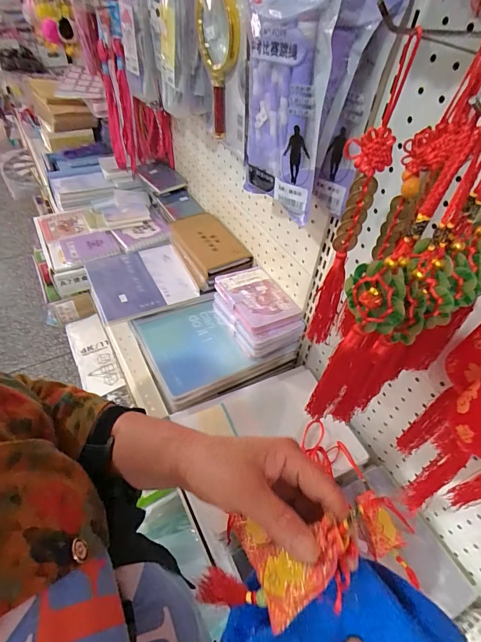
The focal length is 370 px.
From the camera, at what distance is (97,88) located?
0.97 m

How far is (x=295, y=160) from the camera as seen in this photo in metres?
0.40

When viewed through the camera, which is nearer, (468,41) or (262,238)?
(468,41)

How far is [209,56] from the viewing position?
1.575ft

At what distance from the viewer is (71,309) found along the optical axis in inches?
40.41

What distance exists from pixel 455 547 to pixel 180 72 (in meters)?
0.78

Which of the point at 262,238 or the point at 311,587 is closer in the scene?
the point at 311,587

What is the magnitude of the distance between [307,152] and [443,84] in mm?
128

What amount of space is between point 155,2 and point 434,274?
0.58 m

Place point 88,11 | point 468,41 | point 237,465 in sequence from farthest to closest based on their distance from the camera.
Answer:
point 88,11
point 468,41
point 237,465

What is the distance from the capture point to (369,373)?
32.8 cm

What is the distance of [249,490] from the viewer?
252mm

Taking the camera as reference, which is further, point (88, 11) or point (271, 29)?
point (88, 11)

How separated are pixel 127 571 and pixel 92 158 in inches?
39.40

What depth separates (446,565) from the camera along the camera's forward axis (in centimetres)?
47.3

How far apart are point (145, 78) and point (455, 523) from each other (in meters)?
0.85

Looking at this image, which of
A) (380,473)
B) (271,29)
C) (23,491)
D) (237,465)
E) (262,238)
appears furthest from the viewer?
(262,238)

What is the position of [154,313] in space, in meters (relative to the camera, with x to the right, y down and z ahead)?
(-0.163, -0.014, 0.696)

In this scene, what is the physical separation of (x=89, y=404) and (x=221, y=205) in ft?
1.77

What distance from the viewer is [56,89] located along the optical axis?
1.03m

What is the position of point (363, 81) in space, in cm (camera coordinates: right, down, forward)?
(12.5, -24.3, 37.4)

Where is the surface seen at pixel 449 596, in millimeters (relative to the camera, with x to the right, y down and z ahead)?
(258, 340, 454)

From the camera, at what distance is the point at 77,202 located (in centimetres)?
91.6
